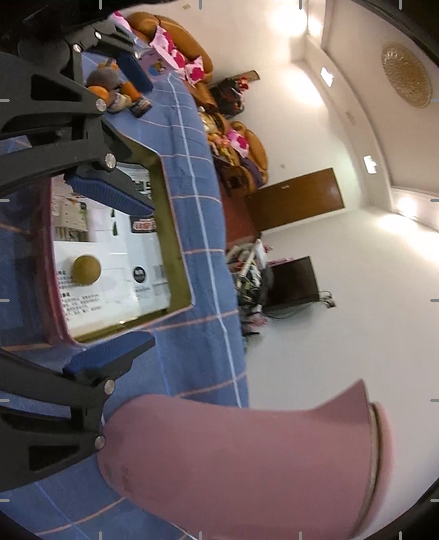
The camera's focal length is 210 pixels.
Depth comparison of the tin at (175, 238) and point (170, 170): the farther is point (170, 170).
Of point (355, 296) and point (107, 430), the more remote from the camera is point (355, 296).
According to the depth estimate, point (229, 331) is 10.4in from the camera.
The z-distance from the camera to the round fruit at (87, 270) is 5.8in.
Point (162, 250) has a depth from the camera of 9.8in.
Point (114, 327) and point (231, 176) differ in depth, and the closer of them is point (114, 327).
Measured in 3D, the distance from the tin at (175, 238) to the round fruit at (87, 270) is 4.5in.
